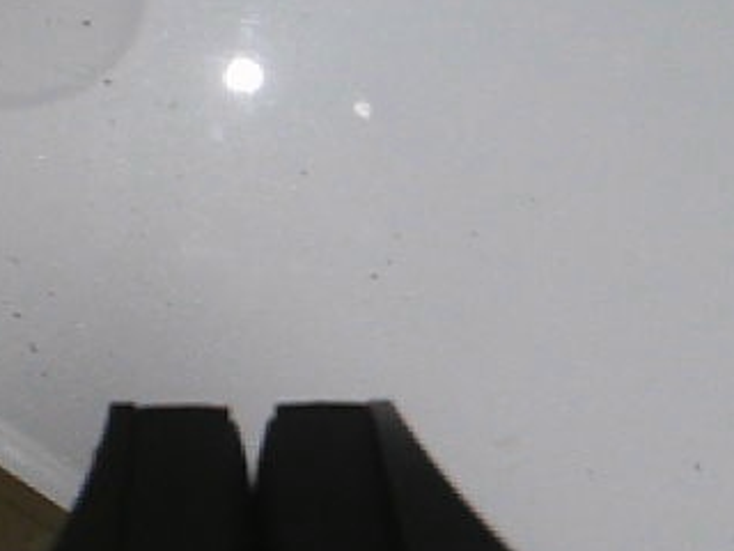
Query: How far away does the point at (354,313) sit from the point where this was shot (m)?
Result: 0.351
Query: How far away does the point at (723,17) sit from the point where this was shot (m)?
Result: 0.428
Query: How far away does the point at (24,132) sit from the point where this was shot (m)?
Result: 0.354
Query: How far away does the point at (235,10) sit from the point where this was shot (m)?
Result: 0.389
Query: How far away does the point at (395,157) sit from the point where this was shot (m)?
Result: 0.377
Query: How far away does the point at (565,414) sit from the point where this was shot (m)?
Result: 0.352
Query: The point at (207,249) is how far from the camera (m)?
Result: 0.350
